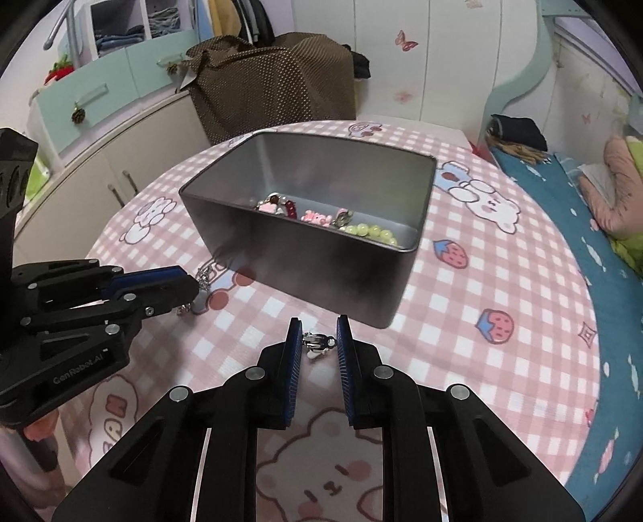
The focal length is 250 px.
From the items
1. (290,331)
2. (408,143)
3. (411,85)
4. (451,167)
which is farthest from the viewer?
(411,85)

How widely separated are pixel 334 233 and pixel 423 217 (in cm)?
4.1

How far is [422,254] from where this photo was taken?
175 millimetres

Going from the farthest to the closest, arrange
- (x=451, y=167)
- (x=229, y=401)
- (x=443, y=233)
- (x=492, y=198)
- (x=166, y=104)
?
(x=166, y=104) → (x=451, y=167) → (x=492, y=198) → (x=443, y=233) → (x=229, y=401)

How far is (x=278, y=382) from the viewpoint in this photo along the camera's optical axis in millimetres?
76

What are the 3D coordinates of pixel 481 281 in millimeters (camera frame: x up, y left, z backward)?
(-11, -121, -155)

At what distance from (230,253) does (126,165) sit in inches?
29.76

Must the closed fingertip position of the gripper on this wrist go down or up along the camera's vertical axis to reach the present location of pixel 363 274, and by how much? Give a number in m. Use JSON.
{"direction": "up", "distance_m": 0.033}

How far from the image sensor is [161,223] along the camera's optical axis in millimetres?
230

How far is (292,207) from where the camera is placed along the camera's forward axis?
0.683 ft

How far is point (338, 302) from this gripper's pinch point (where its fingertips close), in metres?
0.022

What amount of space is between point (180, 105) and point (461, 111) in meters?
1.424

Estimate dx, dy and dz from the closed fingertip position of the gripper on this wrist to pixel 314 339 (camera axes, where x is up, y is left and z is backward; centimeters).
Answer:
(-0.4, 0.3, -0.4)

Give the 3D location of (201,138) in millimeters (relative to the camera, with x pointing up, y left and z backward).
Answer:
(539, 485, -858)

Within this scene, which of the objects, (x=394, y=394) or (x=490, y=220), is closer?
(x=394, y=394)

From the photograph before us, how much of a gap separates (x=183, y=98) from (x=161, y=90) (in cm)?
12.2

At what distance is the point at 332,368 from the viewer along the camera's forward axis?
131mm

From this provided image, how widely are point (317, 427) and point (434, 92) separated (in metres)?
1.555

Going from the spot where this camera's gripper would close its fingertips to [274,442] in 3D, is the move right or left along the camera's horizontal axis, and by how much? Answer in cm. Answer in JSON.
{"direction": "left", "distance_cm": 2.4}

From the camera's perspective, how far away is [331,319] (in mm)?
150

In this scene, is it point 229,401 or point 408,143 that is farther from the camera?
point 408,143

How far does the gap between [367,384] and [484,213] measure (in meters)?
0.215

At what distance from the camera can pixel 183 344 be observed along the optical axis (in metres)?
0.144

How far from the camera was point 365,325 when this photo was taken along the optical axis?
14.5 centimetres

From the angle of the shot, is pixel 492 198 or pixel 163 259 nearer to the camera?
pixel 163 259

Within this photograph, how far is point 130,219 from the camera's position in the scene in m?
0.248

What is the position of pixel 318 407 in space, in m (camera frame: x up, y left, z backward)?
(-0.074, -0.001, -0.117)
